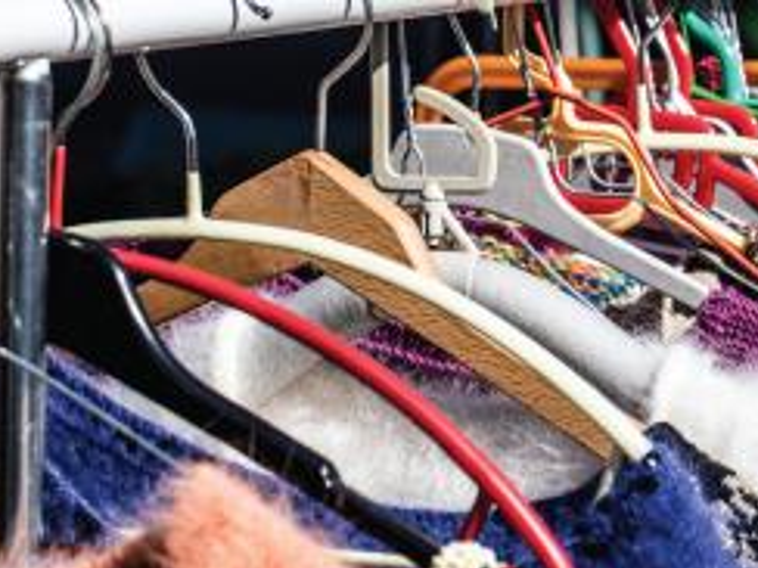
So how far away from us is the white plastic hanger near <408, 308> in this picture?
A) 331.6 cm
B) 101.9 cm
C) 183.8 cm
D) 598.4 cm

C

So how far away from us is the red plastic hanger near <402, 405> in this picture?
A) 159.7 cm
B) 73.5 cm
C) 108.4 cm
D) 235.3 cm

A

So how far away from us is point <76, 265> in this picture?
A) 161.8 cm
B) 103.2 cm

A

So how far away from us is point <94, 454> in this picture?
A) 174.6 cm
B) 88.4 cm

A

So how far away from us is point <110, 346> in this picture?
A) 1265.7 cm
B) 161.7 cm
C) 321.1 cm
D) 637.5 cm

B

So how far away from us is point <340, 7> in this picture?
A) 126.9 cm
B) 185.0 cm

B

